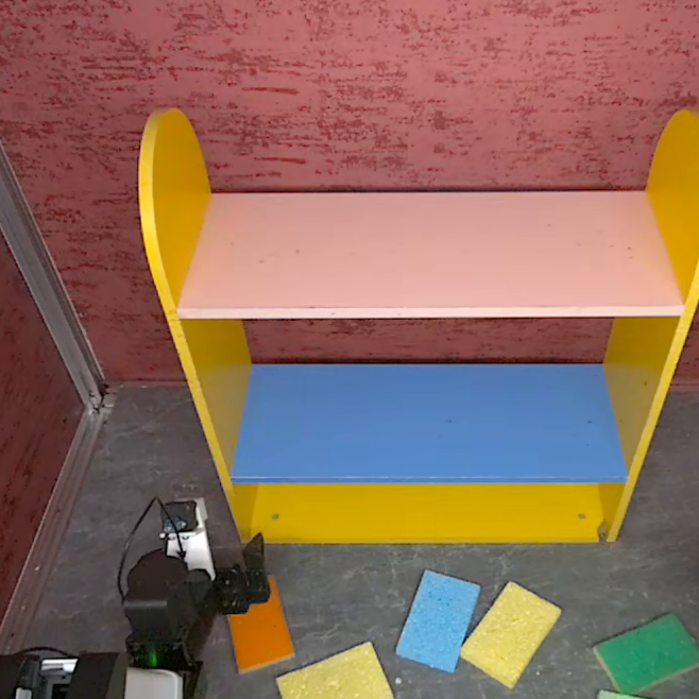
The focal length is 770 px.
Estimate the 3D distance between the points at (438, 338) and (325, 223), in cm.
38.9
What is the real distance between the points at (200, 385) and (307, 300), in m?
0.165
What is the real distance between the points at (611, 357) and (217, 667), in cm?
65.6
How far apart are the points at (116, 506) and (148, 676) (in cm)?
51.9
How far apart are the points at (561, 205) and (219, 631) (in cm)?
65.1
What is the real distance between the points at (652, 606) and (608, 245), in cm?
46.5
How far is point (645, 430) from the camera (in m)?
0.877
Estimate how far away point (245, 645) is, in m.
0.943
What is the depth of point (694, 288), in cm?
72.8
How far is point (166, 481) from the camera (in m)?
1.112
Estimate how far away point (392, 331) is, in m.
1.184
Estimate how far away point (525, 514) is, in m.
1.072
